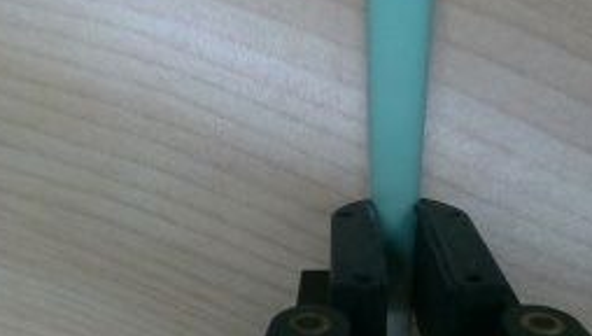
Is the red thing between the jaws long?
It's long, but teal, not red.
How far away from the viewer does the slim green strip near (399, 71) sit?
3.5 inches
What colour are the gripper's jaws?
Black
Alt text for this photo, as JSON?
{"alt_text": "A gripper holding a long, narrow object above a wood-grain surface"}
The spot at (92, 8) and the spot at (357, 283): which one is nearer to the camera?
The spot at (357, 283)
